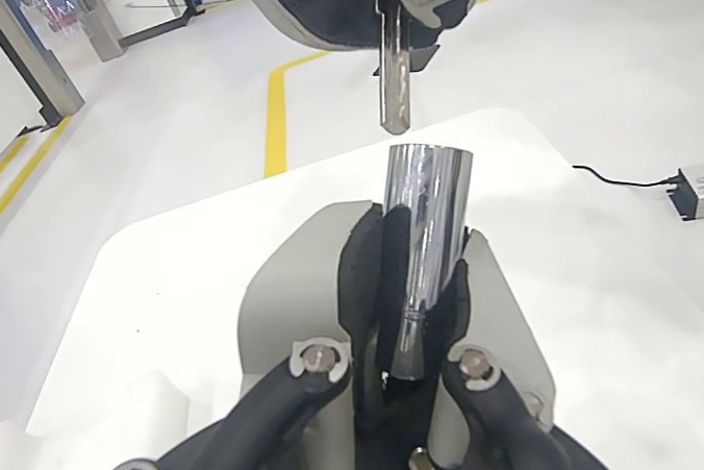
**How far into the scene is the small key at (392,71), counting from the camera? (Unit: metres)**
0.124 metres.

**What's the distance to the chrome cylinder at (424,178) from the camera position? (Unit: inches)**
4.6 inches.

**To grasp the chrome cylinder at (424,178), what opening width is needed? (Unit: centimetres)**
1.7 centimetres.

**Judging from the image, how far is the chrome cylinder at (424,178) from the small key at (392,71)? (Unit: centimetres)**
3.0 centimetres.

